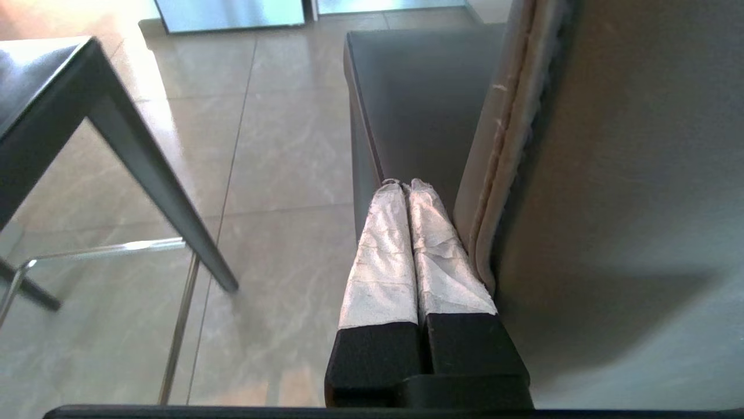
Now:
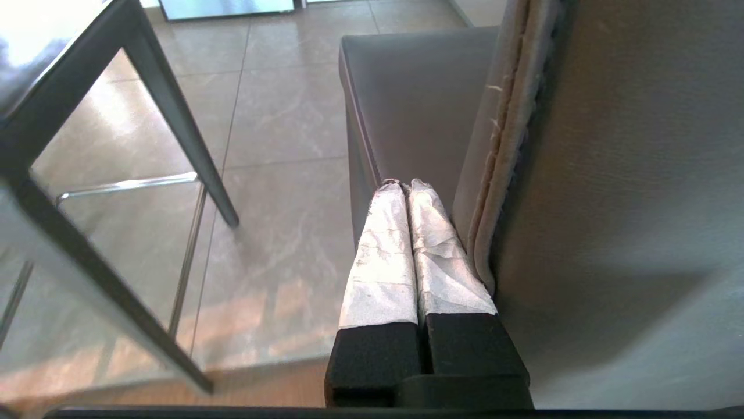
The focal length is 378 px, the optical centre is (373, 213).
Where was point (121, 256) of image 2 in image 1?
[101, 328]
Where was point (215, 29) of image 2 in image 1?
[219, 44]
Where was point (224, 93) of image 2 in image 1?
[226, 121]
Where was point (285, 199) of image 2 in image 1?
[292, 257]
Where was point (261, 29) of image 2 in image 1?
[269, 44]
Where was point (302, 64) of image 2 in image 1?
[313, 87]
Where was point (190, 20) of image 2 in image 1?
[193, 33]
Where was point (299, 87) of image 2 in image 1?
[308, 114]
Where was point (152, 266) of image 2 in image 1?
[136, 343]
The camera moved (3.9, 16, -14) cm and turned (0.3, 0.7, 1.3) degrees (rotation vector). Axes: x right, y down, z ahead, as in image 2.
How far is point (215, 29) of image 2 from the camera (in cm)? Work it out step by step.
Same point in image 1: (219, 44)
Lens distortion: small
Corrected for the turn = (219, 44) rotated by (-0.3, -0.7, -1.3) degrees = (210, 49)
Disparity in y = 49 - 29 = 20 px
Pixels from centre = 49 - 213 = -164 px
Depth = (focal length * move down - pixels from centre * move ahead) / disparity = (378 * 16 - (-164) * (-14)) / 20 = (6048 - 2296) / 20 = 3752 / 20 = 187.6 cm
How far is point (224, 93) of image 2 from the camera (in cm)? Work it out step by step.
Same point in image 1: (226, 121)
Lens distortion: small
Corrected for the turn = (226, 121) rotated by (-0.3, -0.7, -1.3) degrees = (219, 126)
Disparity in y = 126 - 93 = 33 px
Pixels from centre = 126 - 213 = -87 px
Depth = (focal length * move down - pixels from centre * move ahead) / disparity = (378 * 16 - (-87) * (-14)) / 33 = (6048 - 1218) / 33 = 4830 / 33 = 146.4 cm
